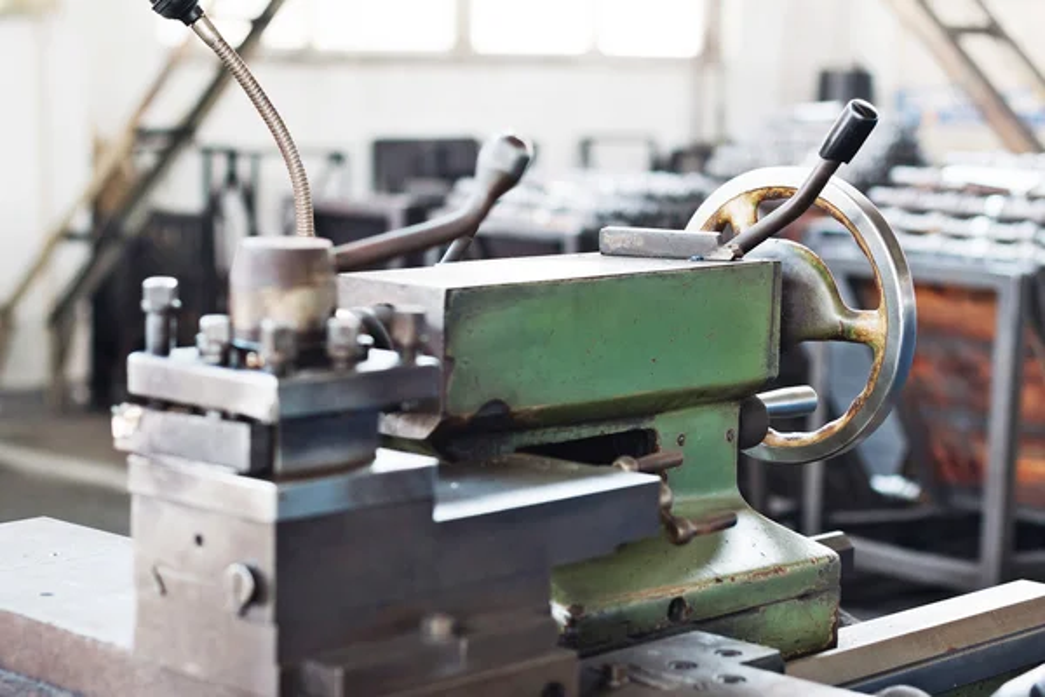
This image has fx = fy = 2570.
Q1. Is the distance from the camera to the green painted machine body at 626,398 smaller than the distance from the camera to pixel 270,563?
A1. no

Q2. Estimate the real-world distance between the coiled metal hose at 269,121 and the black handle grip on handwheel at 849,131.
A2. My estimate is 48.6 cm.

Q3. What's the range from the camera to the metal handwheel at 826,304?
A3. It's roughly 223.3 cm from the lens.

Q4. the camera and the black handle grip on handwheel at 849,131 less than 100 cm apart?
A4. no

